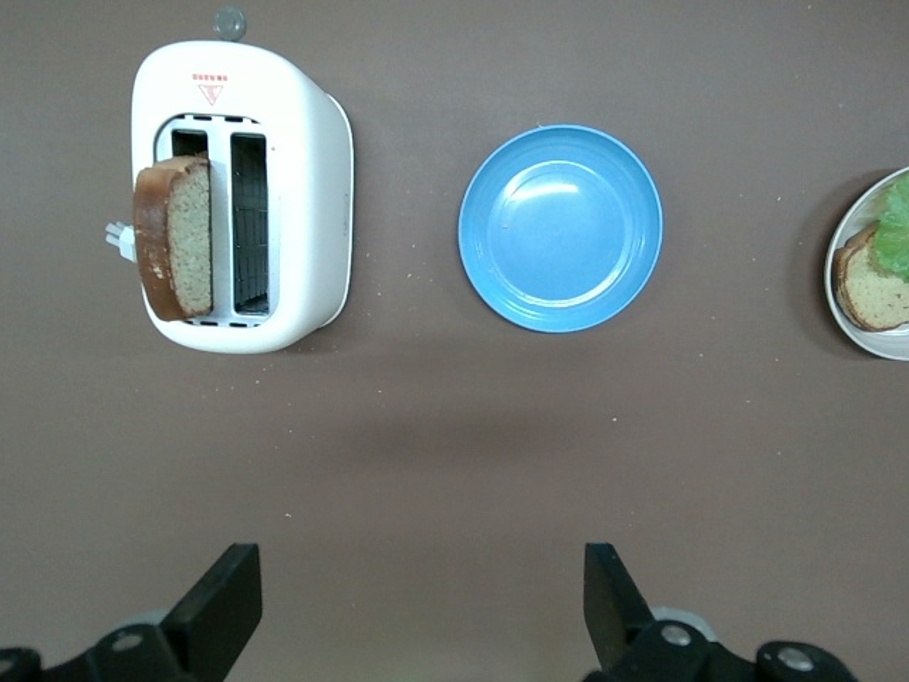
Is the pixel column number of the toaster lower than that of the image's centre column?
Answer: yes
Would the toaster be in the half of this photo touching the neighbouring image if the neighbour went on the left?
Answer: yes
